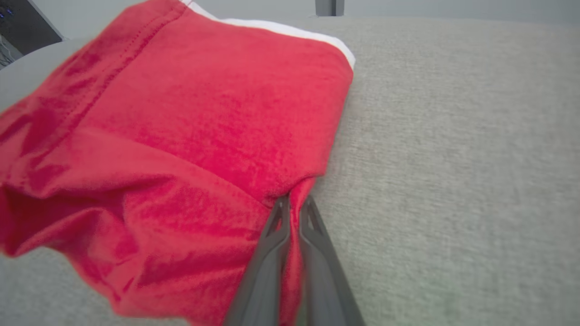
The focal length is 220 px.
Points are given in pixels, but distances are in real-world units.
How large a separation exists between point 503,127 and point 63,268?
0.250 meters

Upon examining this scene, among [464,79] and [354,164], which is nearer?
[354,164]

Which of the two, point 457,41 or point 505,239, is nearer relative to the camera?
point 505,239

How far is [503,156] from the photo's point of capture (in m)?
0.108

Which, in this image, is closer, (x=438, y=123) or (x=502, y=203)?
(x=502, y=203)

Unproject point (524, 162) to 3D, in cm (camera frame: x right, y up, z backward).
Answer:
(11.5, 0.9, -10.5)

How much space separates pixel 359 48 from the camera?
0.183 meters

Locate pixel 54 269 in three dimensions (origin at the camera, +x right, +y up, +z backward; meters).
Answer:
(-0.127, -0.048, -0.115)

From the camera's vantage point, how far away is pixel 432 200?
0.101 m

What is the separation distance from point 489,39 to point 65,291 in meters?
0.331

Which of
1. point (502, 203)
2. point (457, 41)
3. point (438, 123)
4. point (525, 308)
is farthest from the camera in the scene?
point (457, 41)

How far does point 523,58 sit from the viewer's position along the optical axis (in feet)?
0.501

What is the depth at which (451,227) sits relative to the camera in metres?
0.094

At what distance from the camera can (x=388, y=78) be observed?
0.153 m

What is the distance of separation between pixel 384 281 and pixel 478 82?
14.5 cm

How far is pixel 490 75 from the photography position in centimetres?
14.4

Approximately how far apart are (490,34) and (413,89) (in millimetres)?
114

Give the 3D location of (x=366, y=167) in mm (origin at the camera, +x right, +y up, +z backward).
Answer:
(39, 7, -115)

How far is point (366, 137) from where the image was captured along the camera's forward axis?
125mm

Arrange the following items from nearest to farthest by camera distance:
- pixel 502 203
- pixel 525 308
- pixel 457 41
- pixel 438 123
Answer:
pixel 525 308 < pixel 502 203 < pixel 438 123 < pixel 457 41

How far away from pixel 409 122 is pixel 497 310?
0.095 meters

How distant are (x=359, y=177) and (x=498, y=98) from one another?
4.11 inches

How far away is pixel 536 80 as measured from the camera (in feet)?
0.448
